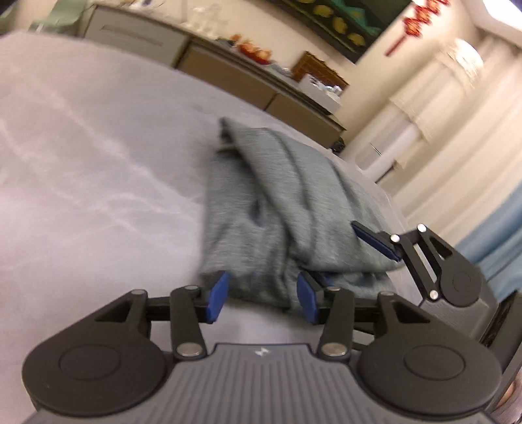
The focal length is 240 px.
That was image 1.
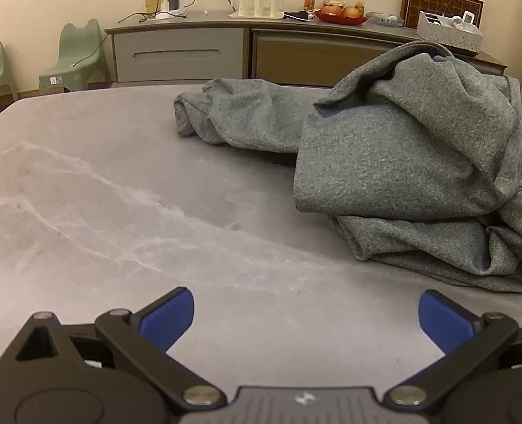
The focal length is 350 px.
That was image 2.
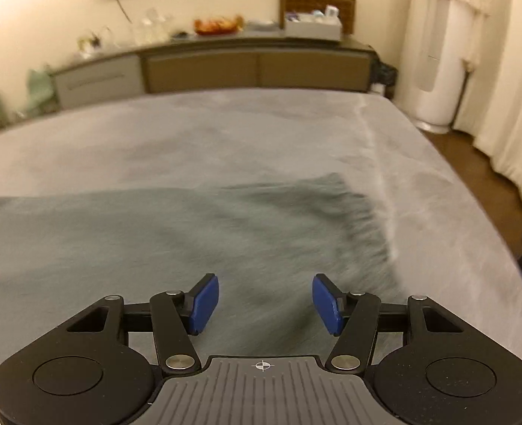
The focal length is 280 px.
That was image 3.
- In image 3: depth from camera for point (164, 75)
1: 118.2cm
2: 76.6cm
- 1
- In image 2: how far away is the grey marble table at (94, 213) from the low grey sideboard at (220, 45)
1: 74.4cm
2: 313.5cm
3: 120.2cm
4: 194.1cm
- 3
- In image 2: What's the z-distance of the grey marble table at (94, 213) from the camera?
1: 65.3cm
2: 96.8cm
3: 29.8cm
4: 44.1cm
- 3
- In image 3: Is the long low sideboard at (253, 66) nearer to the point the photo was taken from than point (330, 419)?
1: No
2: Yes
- 1
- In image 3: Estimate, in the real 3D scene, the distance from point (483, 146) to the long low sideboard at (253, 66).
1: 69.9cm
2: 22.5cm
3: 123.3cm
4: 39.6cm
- 3
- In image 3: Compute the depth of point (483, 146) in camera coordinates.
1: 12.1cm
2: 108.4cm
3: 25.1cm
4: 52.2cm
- 2
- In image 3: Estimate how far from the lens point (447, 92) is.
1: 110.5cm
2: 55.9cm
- 1
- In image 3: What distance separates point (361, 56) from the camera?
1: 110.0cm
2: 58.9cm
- 1
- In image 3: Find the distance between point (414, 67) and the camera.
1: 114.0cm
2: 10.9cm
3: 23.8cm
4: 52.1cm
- 1
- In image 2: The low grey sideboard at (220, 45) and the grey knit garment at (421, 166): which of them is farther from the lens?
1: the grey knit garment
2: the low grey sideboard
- 2
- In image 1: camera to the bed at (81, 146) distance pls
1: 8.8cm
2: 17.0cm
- 2
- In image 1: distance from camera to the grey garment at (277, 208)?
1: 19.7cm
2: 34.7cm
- 1
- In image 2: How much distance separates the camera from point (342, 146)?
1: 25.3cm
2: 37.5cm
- 1
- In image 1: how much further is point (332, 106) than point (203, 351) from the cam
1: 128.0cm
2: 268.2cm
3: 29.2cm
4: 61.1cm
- 1
